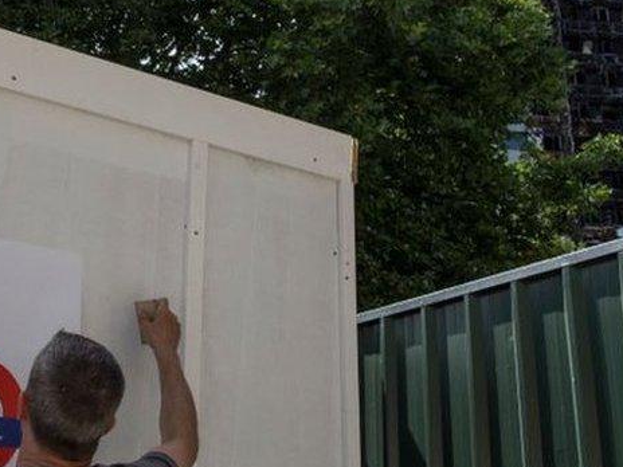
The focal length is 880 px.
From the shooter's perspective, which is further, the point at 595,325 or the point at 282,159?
the point at 595,325

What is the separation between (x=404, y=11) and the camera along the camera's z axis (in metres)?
9.24

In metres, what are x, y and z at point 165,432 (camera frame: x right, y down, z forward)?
(-0.39, 0.53, 2.32)

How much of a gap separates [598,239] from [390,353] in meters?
45.5

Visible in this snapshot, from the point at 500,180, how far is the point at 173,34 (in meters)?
4.22

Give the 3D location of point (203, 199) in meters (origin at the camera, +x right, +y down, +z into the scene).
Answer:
(-0.34, -0.11, 2.73)

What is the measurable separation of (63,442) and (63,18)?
8370 mm

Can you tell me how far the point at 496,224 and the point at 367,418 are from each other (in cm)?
645

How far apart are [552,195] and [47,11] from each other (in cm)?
675

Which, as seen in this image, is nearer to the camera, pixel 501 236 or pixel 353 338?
pixel 353 338

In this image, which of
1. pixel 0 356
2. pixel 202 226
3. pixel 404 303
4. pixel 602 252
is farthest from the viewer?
pixel 404 303

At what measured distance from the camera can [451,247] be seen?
10265 millimetres

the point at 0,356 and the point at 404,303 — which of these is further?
the point at 404,303

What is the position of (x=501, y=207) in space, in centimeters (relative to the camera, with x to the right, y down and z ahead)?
(226, -32, 1095)

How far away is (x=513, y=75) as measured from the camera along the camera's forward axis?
10306 millimetres

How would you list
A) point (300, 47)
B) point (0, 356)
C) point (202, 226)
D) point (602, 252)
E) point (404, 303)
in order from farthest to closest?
point (300, 47) → point (404, 303) → point (602, 252) → point (202, 226) → point (0, 356)

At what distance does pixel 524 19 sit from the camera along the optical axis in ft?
33.9

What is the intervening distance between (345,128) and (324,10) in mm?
1306

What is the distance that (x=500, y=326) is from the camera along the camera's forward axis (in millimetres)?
4066

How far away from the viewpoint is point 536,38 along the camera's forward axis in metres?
10.2

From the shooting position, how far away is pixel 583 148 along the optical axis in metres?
13.4

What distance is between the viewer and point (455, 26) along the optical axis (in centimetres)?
966

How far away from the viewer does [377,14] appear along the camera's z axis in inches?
375
